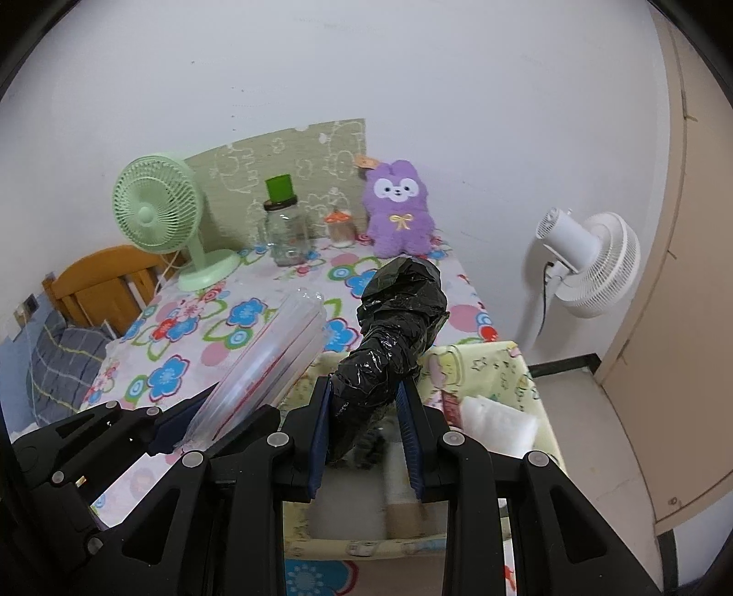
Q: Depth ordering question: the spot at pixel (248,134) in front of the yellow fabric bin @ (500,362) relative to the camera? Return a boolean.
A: false
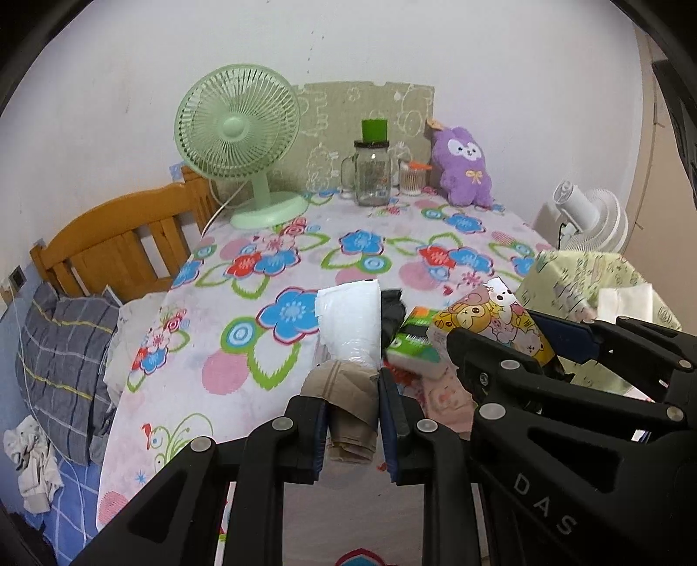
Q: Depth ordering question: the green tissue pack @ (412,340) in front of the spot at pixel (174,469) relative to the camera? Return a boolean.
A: false
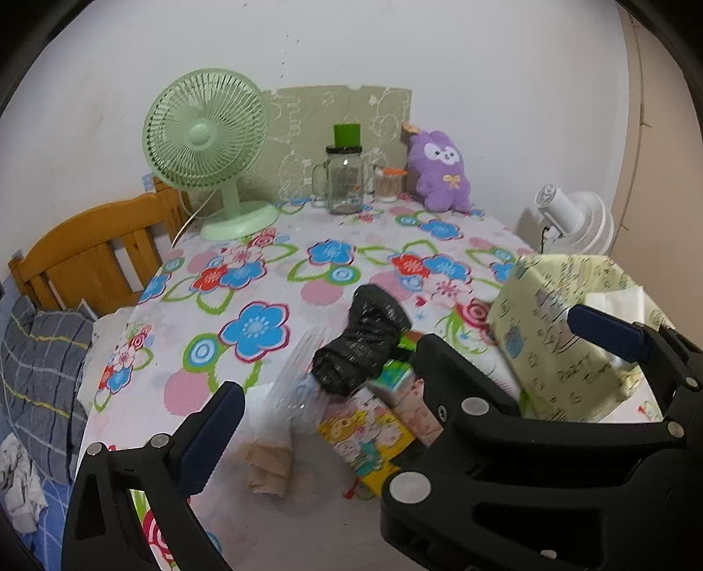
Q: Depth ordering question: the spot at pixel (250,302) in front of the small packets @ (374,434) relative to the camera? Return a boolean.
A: false
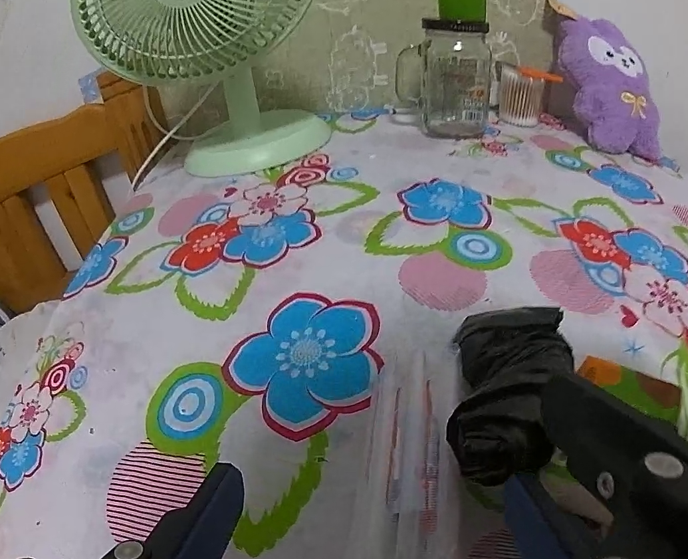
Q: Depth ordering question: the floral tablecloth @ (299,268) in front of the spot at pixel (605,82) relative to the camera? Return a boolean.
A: true
